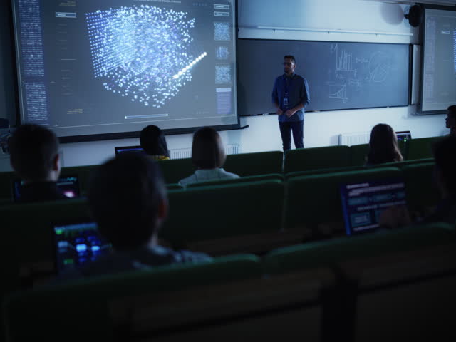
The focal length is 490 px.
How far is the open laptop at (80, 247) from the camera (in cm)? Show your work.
Edges: (54, 245), (108, 245)
Physical size: about 20.8 cm
Size in pixels = 108 - 54 = 54 px
Depth = focal length * physical size / size in pixels = 490 * 20.8 / 54 = 188.7 cm
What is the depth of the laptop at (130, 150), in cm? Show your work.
Edges: (114, 151), (141, 148)
Physical size: about 25.4 cm
Size in pixels = sqrt((141 - 114)^2 + (151 - 148)^2) = 27 px
Depth = focal length * physical size / size in pixels = 490 * 25.4 / 27 = 461.0 cm
